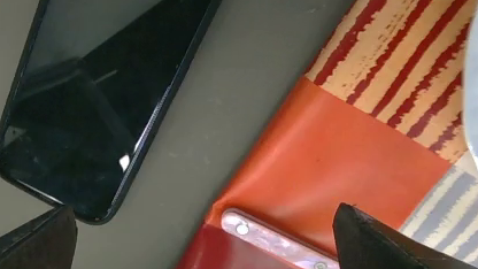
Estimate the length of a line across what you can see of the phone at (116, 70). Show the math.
Real span ≈ 7.5 cm
Edge pixels: (31, 29), (172, 97)
Span in pixels = √((172 − 31)² + (97 − 29)²) = 157 px
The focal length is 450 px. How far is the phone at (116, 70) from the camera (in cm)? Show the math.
Depth = focal length × real span / span in pixels = 450 × 7.5 / 157 = 21.5 cm
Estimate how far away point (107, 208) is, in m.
0.240
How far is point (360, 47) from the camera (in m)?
0.193
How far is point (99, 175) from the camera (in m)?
0.234
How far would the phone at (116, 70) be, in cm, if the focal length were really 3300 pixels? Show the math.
Depth = focal length × real span / span in pixels = 3300 × 7.5 / 157 = 157.6 cm
